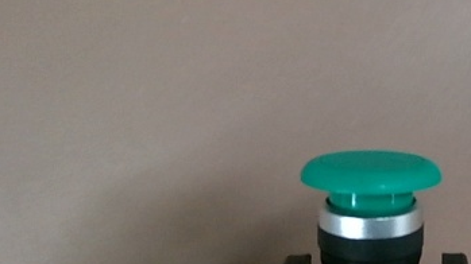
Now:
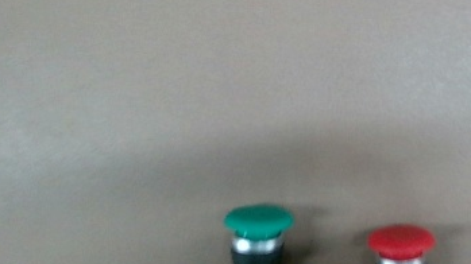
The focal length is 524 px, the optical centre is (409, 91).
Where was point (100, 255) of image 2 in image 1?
[447, 21]
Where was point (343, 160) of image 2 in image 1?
out of view
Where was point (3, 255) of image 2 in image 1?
[362, 46]
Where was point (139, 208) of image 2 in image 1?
out of view
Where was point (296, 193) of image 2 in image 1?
out of view
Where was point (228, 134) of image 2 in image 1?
out of view
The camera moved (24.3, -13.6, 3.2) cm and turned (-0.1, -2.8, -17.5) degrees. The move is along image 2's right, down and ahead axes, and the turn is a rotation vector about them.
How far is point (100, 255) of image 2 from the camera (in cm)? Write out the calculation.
In image 1: (447, 21)
Lens distortion: small
With the camera's turn undone = (447, 21) rotated by (0.1, 2.8, 17.5) degrees = (492, 38)
Disparity in x = 492 − 100 = 392 px
Pixels from centre = 492 − 409 = 83 px
Depth = (focal length × move right − pixels from centre × move ahead) / disparity = (524 × 24.3 − 83 × 3.2) / 392 = (12733.2 − 265.6) / 392 = 12467.6 / 392 = 31.8 cm
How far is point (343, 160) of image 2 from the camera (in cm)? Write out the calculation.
In image 1: out of view, so can't triangulate
Estimated depth ≈ 31.7 cm
